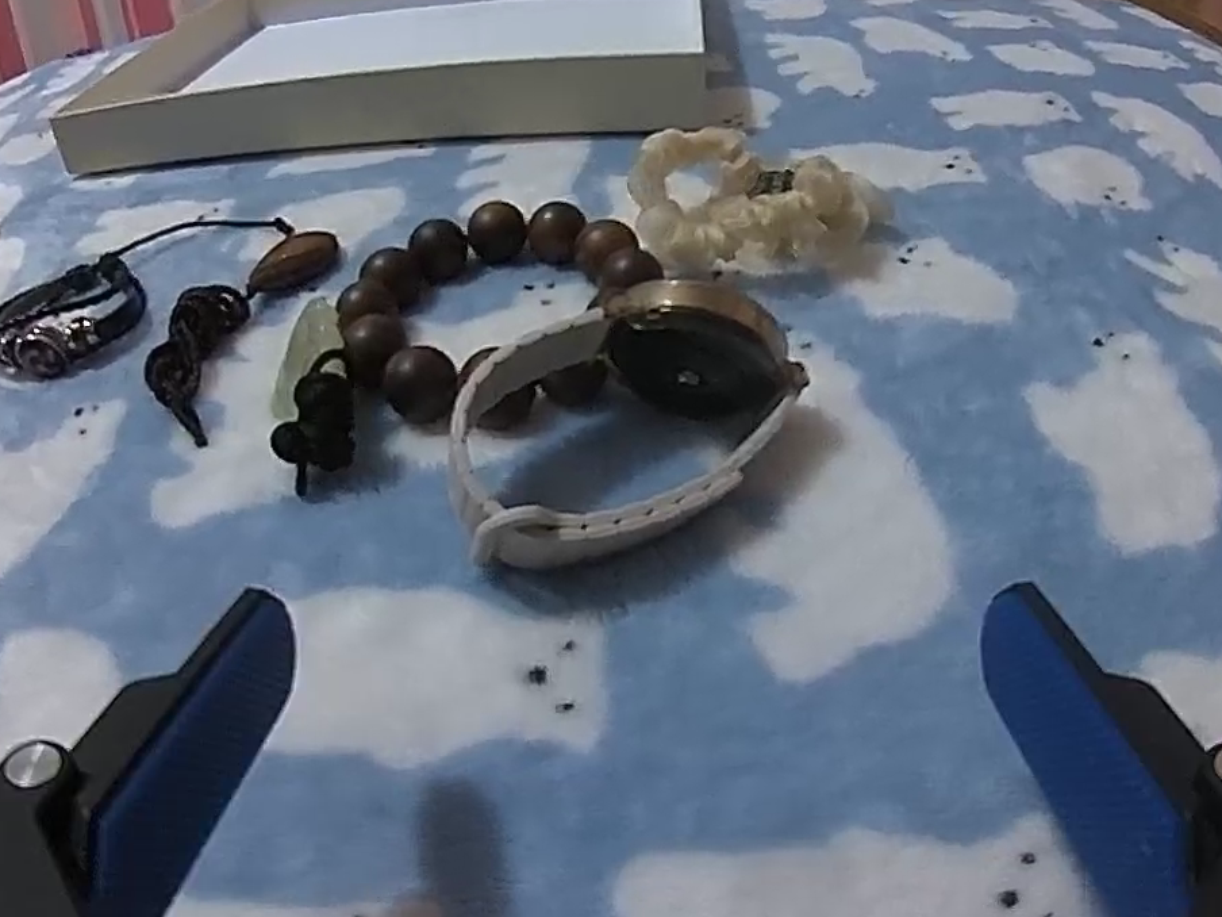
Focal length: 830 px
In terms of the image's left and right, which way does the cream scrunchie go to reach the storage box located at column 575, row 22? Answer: left
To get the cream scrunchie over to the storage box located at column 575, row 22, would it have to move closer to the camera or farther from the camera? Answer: farther
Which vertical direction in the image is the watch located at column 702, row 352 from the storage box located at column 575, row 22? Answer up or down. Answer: down
